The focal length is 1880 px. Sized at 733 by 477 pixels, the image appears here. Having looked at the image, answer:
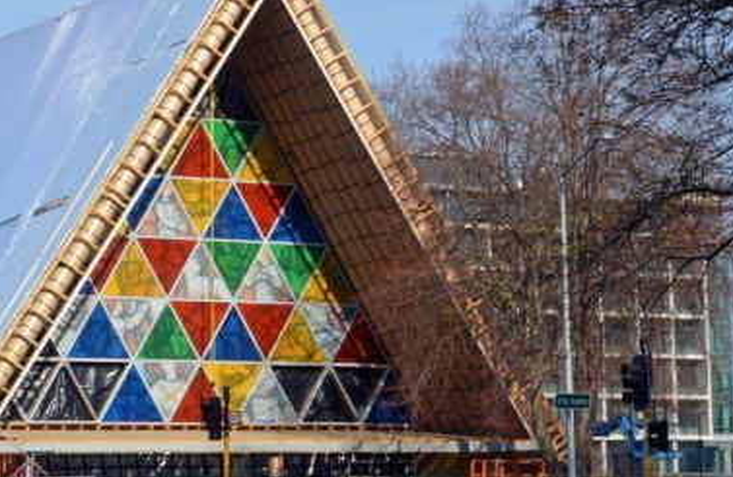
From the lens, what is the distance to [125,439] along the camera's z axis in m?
52.0

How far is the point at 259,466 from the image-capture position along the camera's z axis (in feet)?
187

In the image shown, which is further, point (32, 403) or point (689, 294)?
point (32, 403)

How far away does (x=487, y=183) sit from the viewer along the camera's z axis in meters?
50.8

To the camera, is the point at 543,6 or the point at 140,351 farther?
the point at 140,351

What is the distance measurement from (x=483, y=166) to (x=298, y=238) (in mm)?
8202

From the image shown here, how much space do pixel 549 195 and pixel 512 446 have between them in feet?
26.6

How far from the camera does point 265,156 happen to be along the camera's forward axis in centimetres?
5637

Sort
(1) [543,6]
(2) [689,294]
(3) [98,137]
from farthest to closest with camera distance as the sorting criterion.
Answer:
(3) [98,137], (2) [689,294], (1) [543,6]

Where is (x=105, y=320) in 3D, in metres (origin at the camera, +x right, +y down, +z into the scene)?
(-7.39, 2.31, 53.62)

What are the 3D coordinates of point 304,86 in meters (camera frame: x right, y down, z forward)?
(-1.77, -4.30, 53.28)

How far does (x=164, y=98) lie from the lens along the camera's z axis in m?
50.1

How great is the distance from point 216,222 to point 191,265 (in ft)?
5.01

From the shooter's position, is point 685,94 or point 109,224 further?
point 109,224

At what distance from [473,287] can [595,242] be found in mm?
22678

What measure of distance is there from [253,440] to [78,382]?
17.2ft

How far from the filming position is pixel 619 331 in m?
51.5

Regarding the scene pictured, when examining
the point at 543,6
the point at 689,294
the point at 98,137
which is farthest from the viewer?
the point at 98,137

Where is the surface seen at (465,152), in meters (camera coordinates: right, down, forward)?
(2.71, -2.34, 51.34)

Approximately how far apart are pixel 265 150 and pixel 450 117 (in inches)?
260

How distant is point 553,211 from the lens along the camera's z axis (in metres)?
48.7

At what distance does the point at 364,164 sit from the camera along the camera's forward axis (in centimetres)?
5233

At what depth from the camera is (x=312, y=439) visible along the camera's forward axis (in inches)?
2147
